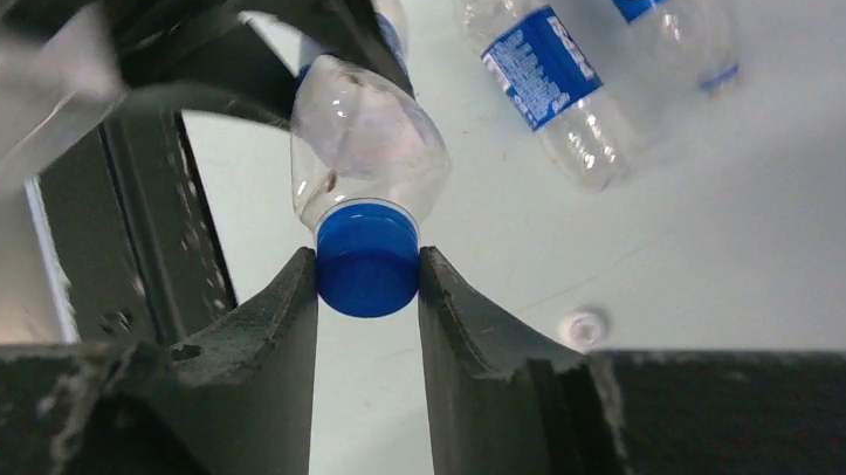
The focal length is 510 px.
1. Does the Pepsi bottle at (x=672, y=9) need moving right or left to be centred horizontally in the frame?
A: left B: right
A: left
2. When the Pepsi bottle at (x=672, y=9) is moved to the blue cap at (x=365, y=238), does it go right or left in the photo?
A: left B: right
A: left
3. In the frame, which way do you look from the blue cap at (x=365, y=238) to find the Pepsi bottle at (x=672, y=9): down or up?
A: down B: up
B: up
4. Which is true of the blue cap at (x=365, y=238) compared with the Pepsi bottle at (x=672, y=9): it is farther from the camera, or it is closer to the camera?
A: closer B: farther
A: closer
